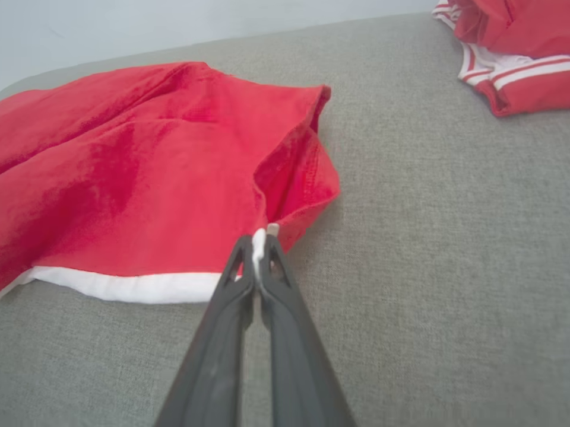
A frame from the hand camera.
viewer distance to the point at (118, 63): 37cm
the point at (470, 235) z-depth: 14cm
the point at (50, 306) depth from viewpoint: 17cm
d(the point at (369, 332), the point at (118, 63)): 43cm
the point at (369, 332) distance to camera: 13cm
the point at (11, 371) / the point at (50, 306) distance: 4cm
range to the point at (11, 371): 16cm
